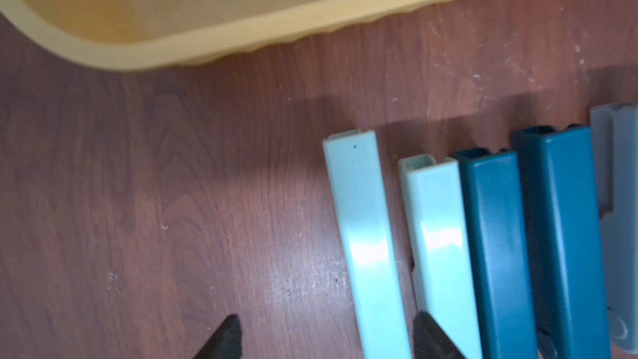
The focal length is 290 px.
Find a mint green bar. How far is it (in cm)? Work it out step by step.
Position in the image: (352, 160)
Edges: (346, 261), (393, 253)
Size in pixels = √((393 - 346)² + (261 - 253)²) = 48 px
True size ≈ 2.6 cm
Depth = focal length × true size / size in pixels = 290 × 2.6 / 48 = 15.7 cm
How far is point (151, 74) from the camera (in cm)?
17.4
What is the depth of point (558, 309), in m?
0.166
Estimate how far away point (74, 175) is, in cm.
17.8
